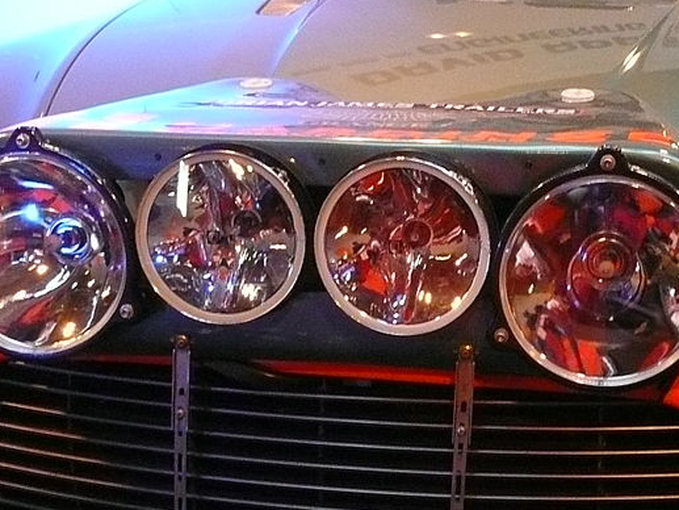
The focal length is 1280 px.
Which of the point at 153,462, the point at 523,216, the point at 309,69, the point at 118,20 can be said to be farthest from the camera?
the point at 118,20

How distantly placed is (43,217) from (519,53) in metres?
0.63

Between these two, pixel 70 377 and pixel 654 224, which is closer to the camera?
pixel 654 224

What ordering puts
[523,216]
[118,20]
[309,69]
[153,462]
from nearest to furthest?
[523,216], [153,462], [309,69], [118,20]

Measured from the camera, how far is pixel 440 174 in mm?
1028

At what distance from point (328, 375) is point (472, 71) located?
48 cm

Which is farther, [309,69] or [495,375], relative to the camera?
[309,69]

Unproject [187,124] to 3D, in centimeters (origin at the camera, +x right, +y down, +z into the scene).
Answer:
(-13, -11, 112)

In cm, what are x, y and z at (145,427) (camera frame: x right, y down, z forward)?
(-18, 16, 125)

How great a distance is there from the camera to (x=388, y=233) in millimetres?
1105

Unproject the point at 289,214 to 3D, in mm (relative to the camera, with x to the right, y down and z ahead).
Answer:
(-41, -35, 1108)

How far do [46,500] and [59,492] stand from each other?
2cm

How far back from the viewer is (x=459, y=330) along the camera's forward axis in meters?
1.09

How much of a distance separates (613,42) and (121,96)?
2.00 ft

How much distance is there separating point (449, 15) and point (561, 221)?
79 cm

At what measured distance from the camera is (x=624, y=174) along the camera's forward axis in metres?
1.00

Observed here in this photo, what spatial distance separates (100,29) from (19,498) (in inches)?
31.9

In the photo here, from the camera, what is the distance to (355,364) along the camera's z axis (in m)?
1.15

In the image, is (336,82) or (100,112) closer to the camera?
(100,112)

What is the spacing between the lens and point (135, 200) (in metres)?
1.15

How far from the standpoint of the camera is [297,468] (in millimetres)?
1210

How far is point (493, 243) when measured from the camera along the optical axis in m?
1.04

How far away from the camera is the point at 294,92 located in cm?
128
